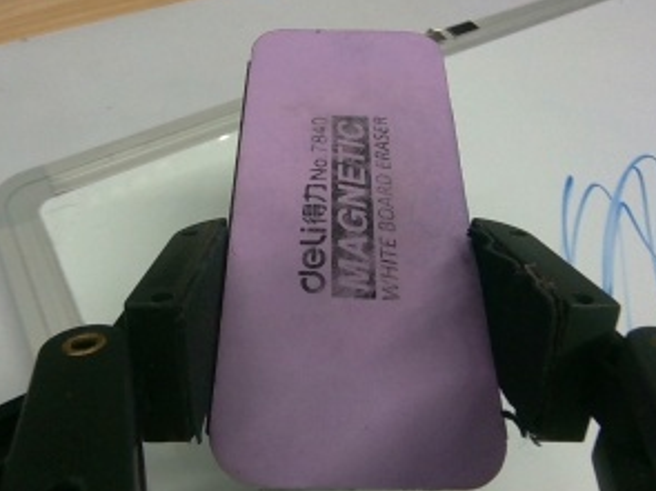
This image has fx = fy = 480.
In this photo, of the spot at [158, 163] and the spot at [390, 329], the one closer to the camera is the spot at [390, 329].
In this photo, of the spot at [1, 205] and the spot at [245, 7], the one closer to the camera is the spot at [1, 205].
In this photo, of the spot at [534, 252] and the white framed whiteboard at pixel [107, 212], the one closer to the camera is the spot at [534, 252].
